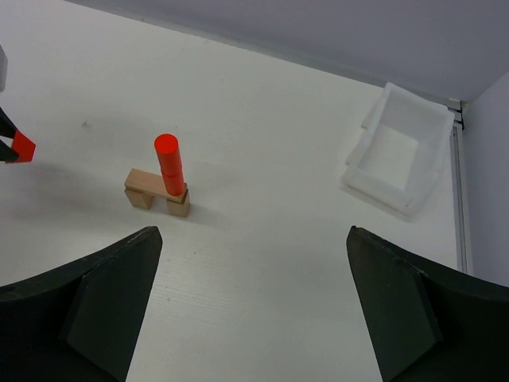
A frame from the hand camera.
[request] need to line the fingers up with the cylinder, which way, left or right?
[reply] Left.
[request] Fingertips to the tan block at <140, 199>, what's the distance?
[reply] Roughly 31.1 centimetres.
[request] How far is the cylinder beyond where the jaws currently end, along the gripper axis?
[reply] Roughly 16.0 centimetres.
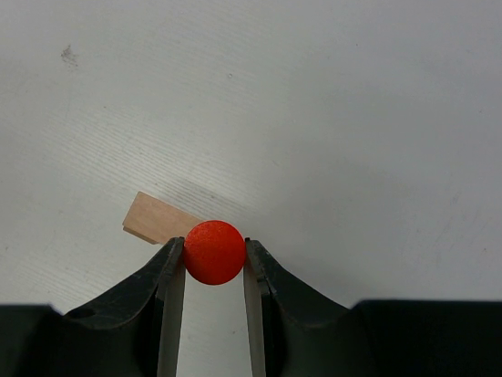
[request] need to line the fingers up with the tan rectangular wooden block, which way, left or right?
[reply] Left.
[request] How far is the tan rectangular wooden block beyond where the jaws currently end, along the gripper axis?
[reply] Roughly 6.0 centimetres.
